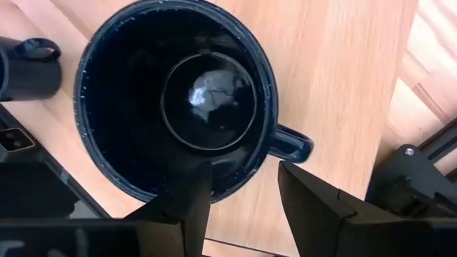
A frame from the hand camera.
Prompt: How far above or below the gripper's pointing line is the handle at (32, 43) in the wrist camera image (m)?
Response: 0.056 up

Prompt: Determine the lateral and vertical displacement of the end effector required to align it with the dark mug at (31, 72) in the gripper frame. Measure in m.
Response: 0.282 to the left / 0.019 up

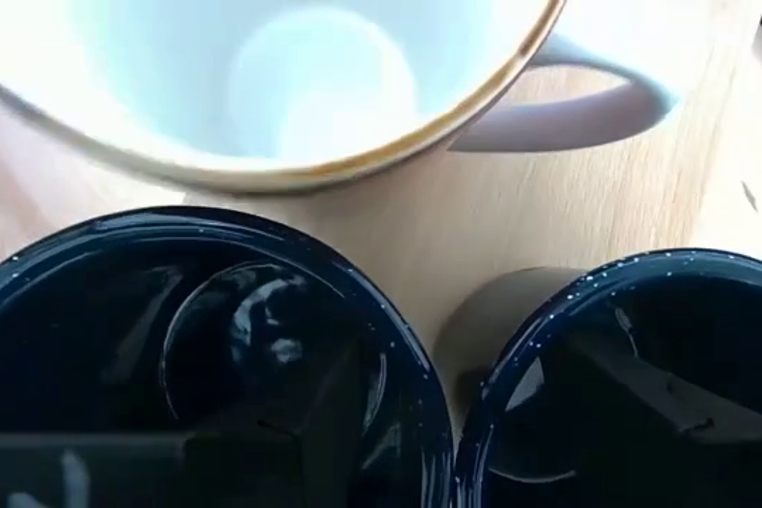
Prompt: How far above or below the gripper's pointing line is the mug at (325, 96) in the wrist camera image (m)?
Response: 0.052 up

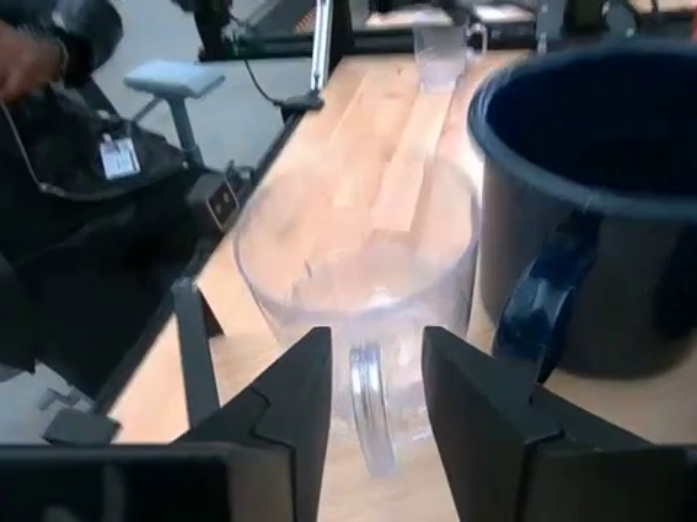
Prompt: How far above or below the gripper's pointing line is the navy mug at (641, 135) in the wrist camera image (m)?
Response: 0.039 up

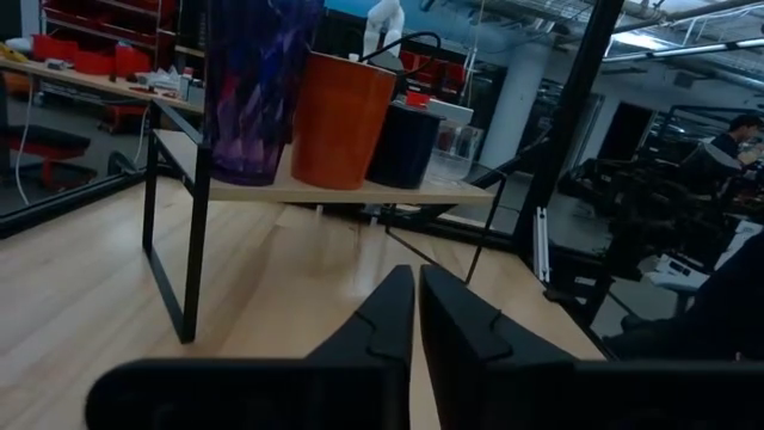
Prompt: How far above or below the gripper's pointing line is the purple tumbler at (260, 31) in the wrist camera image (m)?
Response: 0.088 up

